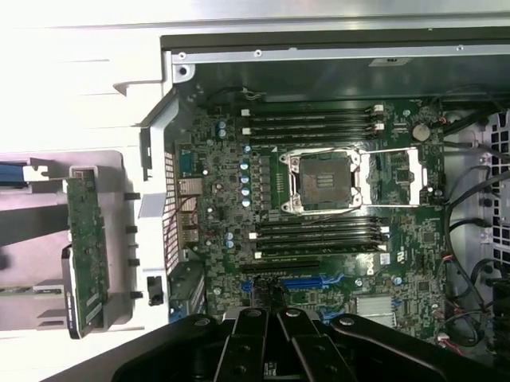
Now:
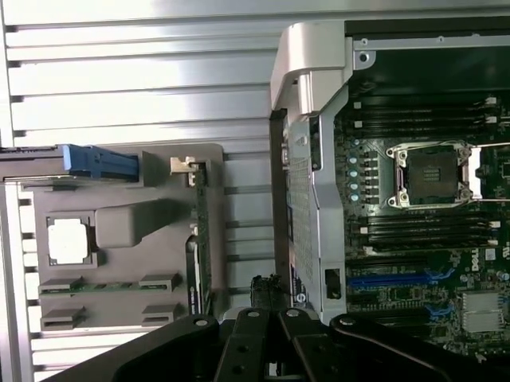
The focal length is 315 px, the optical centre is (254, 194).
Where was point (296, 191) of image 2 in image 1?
hidden
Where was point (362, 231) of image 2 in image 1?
[250, 236]
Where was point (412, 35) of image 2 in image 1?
[229, 48]
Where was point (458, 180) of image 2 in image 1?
[351, 186]
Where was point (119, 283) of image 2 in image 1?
[17, 288]
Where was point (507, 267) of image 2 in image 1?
[401, 271]
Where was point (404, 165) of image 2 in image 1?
[297, 171]
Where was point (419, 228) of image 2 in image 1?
[313, 233]
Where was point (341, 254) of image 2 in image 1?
[161, 262]
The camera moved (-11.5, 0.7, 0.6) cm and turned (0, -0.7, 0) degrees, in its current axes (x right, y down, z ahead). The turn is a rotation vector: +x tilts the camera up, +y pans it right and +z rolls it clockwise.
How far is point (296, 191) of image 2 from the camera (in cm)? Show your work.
Same point in image 1: hidden, so can't triangulate
Depth by eye ≈ 28.5 cm
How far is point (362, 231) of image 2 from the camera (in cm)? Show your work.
Same point in image 1: (250, 236)
Lens distortion: small
Corrected for the turn = (250, 236) rotated by (0, 0.7, 0) degrees = (254, 236)
Shift in x = 254 - 362 = -108 px
Pixels from centre = 254 - 254 = 0 px
Depth = (focal length × move right - pixels from centre × move ahead) / shift = (315 × (-11.5) - 0 × 0.6) / (-108) = (-3622.5 - 0) / (-108) = -3622.5 / (-108) = 33.5 cm
